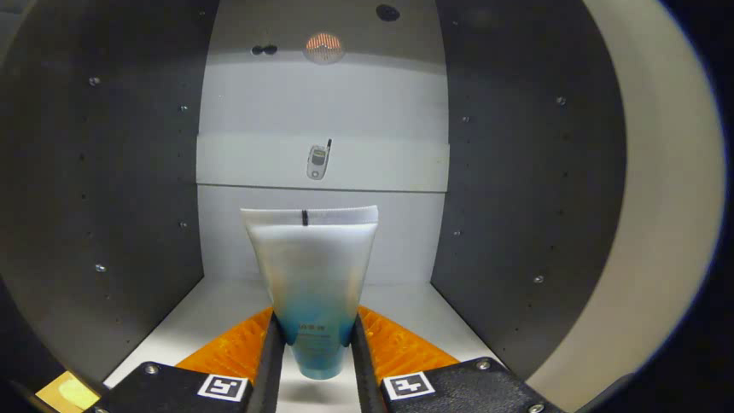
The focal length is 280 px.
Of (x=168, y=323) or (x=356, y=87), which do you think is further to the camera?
(x=356, y=87)

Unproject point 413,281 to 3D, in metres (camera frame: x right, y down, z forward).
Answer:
(0.070, 0.124, 0.392)

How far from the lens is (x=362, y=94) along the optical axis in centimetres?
32.6

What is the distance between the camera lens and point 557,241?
0.172 meters

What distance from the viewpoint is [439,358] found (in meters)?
0.095

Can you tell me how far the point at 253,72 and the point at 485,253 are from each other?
36.6 cm

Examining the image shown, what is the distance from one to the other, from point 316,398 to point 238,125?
33.8 cm

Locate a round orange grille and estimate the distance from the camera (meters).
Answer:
(323,47), 0.308 meters

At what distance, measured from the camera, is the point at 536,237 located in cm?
19.7

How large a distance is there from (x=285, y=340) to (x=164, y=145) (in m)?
0.240

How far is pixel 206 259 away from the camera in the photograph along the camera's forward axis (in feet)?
1.075

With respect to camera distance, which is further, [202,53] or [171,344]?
[202,53]

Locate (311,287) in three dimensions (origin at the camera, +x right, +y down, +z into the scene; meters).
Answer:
(-0.021, 0.036, 0.102)

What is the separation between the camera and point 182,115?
0.814 ft

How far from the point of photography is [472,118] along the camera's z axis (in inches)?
11.60

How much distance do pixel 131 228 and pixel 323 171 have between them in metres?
0.225

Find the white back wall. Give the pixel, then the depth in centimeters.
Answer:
(323, 101), 31.8 centimeters

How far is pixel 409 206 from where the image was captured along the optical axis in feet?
1.181
